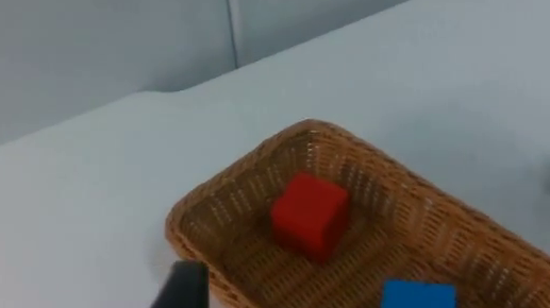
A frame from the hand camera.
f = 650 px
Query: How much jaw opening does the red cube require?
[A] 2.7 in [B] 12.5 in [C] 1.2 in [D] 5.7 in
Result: A
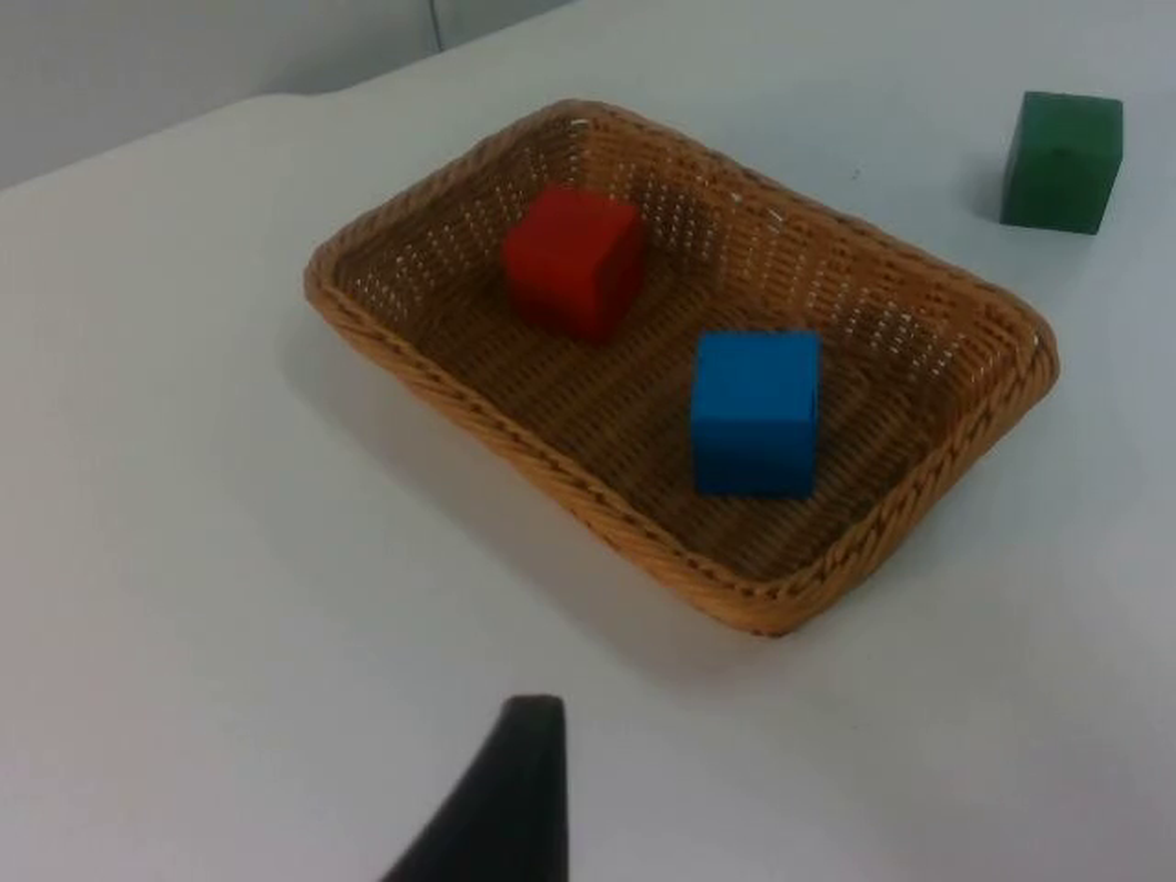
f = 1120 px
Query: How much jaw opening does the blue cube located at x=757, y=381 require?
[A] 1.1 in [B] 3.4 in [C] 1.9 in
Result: C
